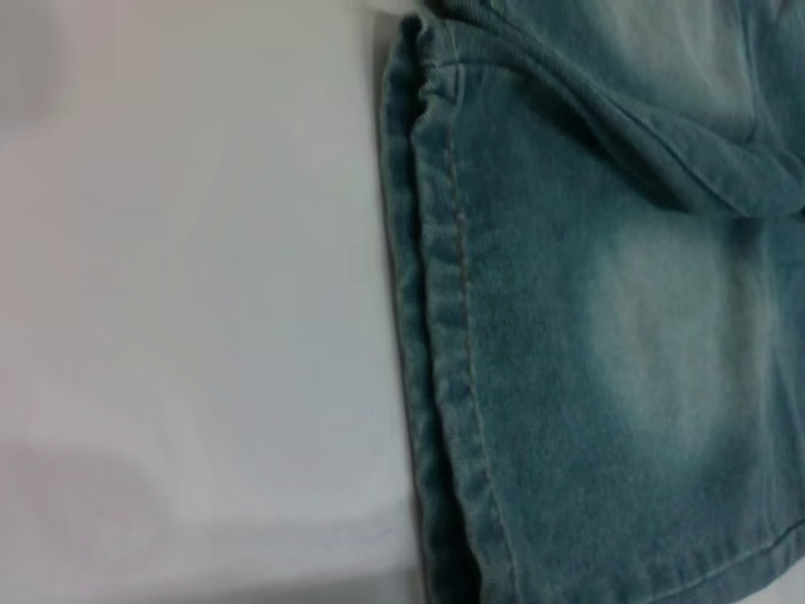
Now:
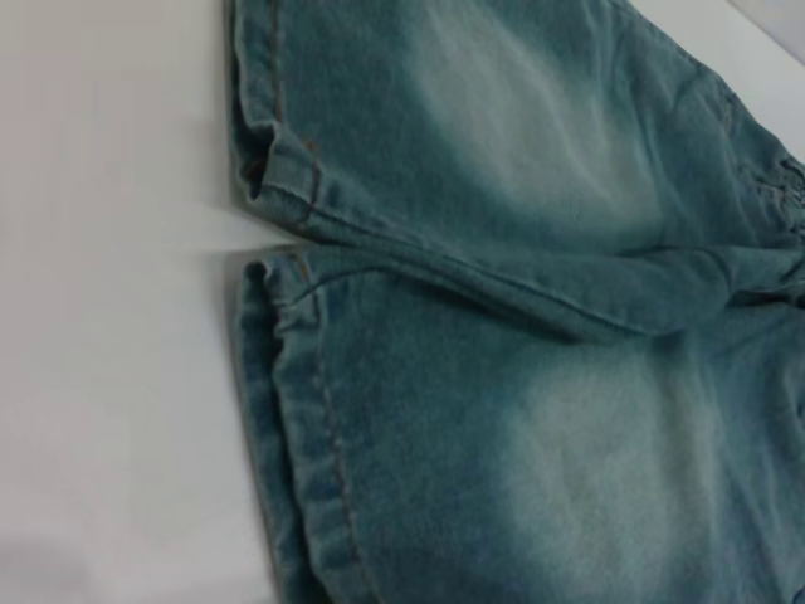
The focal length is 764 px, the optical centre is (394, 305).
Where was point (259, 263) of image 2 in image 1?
[416, 17]
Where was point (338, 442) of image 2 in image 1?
[461, 216]
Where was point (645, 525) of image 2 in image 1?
[701, 391]
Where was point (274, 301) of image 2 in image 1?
[424, 61]
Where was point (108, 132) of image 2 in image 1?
out of view
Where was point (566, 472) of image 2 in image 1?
[641, 320]
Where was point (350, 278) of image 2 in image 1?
[484, 69]
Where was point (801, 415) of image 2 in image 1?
out of view
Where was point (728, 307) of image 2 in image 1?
[800, 218]
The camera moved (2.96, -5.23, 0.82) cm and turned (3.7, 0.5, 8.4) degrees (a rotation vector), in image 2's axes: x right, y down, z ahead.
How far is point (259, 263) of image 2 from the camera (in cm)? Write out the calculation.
Match in image 1: (416, 17)
Lens distortion: small
With the camera's turn undone = (416, 17) rotated by (-3.7, -0.5, -8.4) degrees = (371, 72)
Parallax in y = 72 - 263 = -191 px
Pixels from centre = 72 - 305 = -233 px
Depth = (focal length * move down - pixels from centre * move ahead) / parallax = (764 * (-5.23) - (-233) * 0.82) / (-191) = (-3995.72 - (-191.06)) / (-191) = -3804.66 / (-191) = 19.9 cm
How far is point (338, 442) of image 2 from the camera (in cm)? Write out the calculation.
Match in image 1: (461, 216)
Lens distortion: small
With the camera's turn undone = (461, 216) rotated by (-3.7, -0.5, -8.4) degrees = (444, 257)
Parallax in y = 257 - 442 = -185 px
Pixels from centre = 257 - 305 = -48 px
Depth = (focal length * move down - pixels from centre * move ahead) / parallax = (764 * (-5.23) - (-48) * 0.82) / (-185) = (-3995.72 - (-39.36)) / (-185) = -3956.36 / (-185) = 21.4 cm
